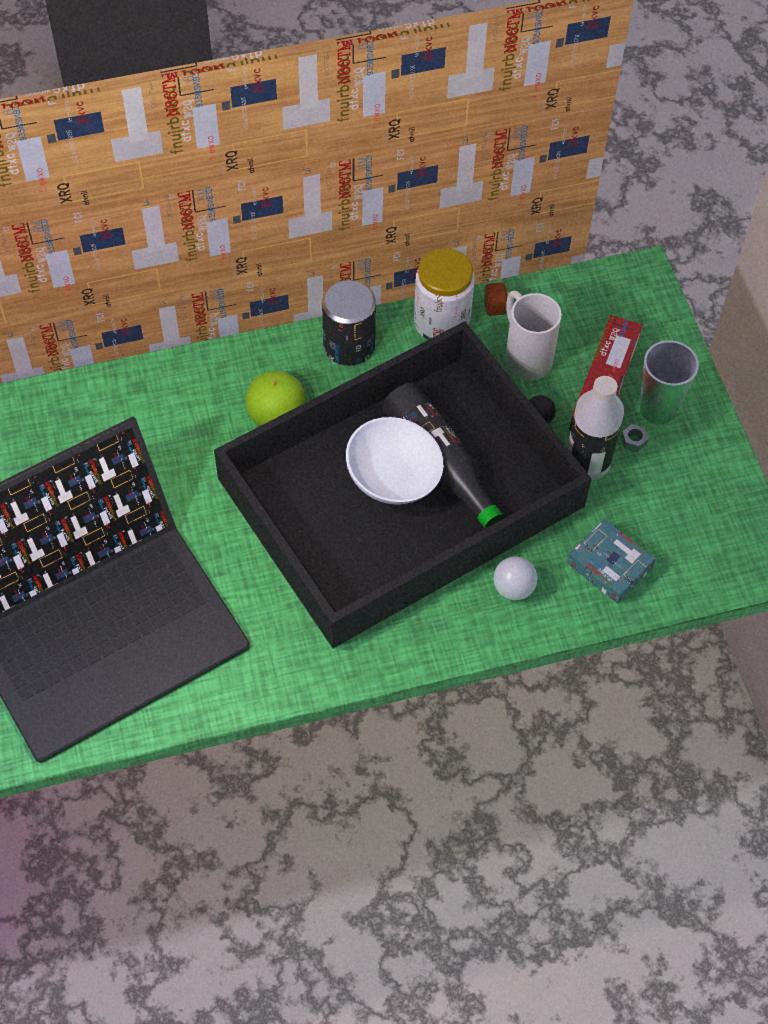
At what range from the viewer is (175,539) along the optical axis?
2204mm

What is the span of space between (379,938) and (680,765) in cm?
61.1

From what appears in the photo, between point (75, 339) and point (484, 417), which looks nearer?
point (484, 417)

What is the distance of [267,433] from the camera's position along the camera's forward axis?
2.224 m

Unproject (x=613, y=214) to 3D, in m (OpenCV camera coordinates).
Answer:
(0.488, -0.632, 3.533)

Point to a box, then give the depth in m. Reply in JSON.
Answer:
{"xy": [610, 561], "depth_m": 2.179}

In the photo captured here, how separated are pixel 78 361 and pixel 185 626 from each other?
796 mm

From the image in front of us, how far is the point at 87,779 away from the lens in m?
2.890

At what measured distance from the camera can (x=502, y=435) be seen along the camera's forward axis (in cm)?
230.4

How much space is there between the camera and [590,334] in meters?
2.395

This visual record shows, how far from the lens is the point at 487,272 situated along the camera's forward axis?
2.872 metres

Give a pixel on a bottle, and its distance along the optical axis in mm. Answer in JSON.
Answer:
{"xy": [451, 449], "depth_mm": 2221}

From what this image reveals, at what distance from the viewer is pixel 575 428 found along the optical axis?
86.49 inches

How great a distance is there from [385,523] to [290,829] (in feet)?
2.724

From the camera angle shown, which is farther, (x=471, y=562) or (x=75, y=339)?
(x=75, y=339)

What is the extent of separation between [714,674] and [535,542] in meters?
0.912

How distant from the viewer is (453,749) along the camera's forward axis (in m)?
2.928

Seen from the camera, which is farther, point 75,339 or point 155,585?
point 75,339

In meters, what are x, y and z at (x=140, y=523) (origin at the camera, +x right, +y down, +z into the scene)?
(-0.319, 0.015, 2.179)
